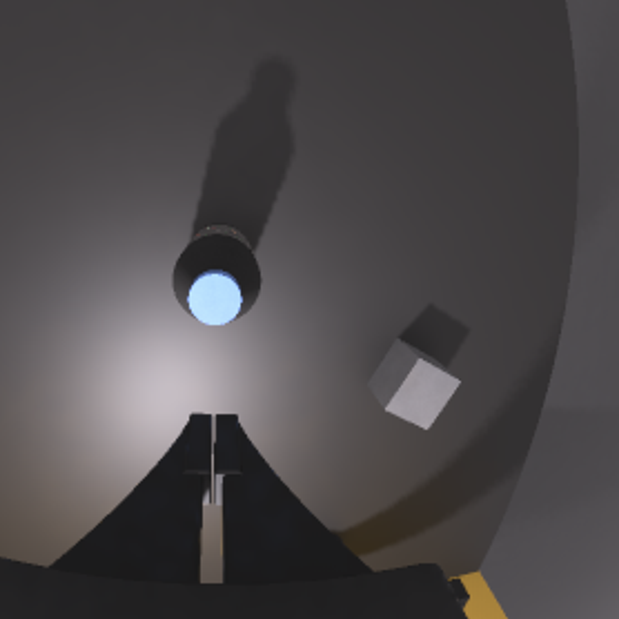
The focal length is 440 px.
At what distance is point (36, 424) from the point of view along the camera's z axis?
422mm

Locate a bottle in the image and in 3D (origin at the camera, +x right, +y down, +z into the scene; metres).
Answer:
(217, 288), at (-0.052, -0.012, 0.243)

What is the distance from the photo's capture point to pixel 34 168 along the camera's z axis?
1.151 feet

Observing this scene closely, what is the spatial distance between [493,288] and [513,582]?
214.0 cm

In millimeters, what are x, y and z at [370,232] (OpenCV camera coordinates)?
(62, -74, 431)

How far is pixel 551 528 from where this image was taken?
5.729 feet

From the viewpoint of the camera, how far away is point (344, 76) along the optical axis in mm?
386

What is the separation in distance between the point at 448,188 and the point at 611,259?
1390 millimetres

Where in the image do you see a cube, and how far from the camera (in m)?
(413, 384), 0.418 m

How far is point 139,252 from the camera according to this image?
0.394m

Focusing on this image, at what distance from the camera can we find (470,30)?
1.299 feet

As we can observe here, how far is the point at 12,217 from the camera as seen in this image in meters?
0.359

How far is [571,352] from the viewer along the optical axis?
4.789 ft

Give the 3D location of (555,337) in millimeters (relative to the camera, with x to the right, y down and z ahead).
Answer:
(320, 44, 515)

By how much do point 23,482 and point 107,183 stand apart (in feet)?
1.266
